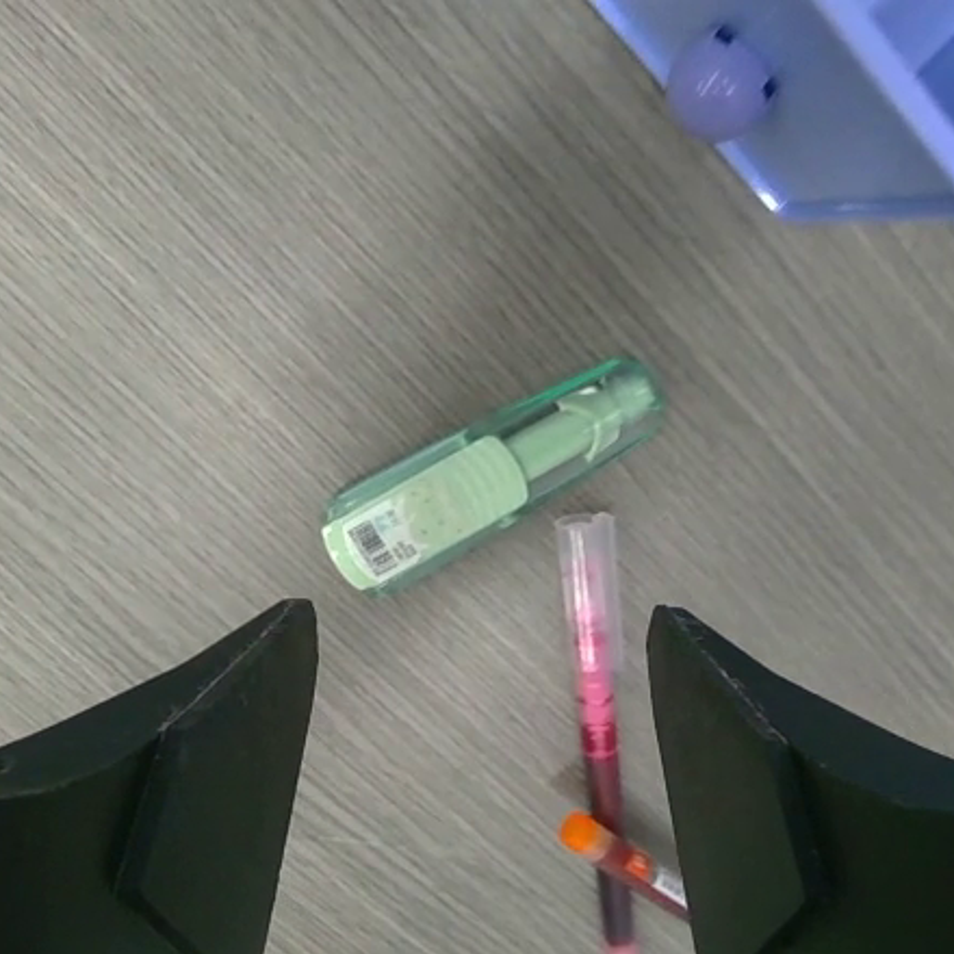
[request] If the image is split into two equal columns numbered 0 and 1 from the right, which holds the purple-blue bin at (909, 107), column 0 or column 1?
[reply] Column 0
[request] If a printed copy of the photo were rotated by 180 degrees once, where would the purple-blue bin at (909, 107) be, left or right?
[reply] Left
